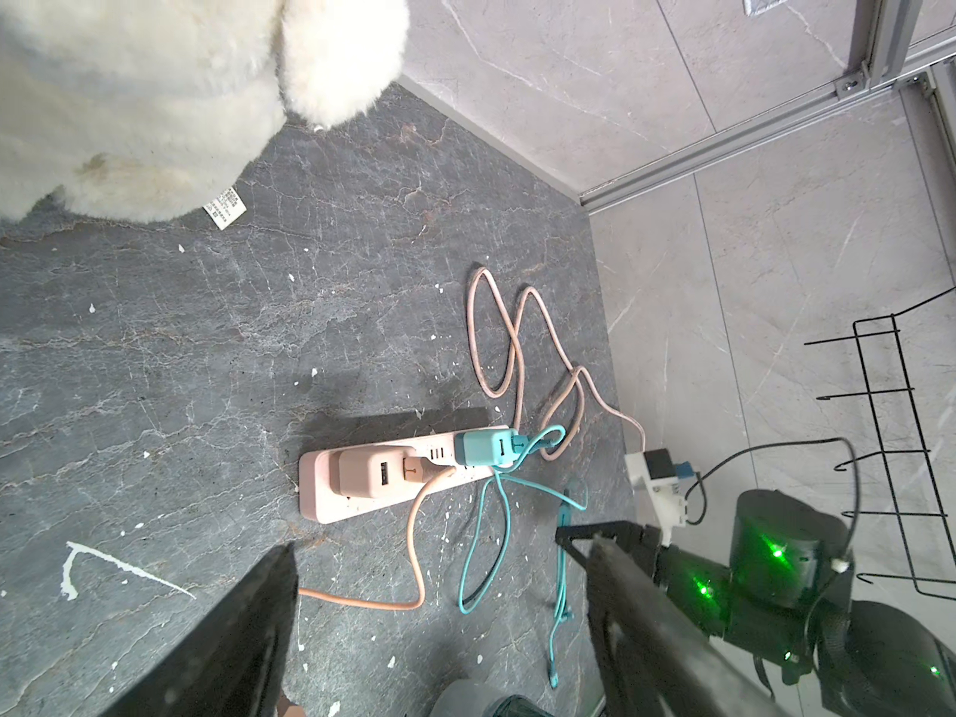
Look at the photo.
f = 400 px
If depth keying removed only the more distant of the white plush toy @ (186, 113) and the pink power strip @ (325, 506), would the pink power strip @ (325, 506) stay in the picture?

No

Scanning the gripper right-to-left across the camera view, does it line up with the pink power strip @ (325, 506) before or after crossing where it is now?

After

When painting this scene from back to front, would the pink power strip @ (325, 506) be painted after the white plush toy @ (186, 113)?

No

